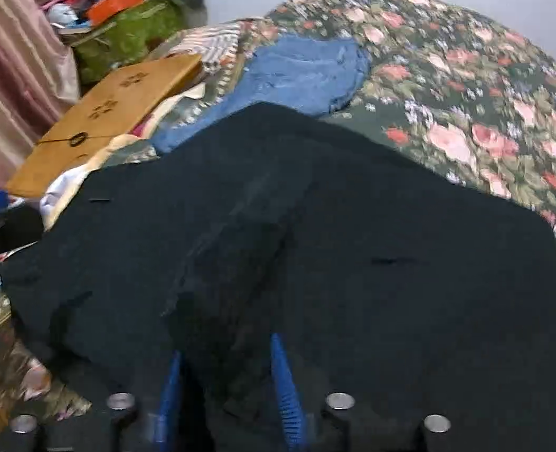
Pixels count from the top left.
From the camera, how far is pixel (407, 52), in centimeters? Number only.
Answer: 43.5
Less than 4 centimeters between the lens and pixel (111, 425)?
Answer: No
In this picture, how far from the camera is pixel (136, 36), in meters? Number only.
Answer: 1.205
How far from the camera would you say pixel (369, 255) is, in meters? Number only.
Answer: 0.165
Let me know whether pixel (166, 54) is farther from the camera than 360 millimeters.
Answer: Yes
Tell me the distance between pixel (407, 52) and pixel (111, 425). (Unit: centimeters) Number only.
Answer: 55.6
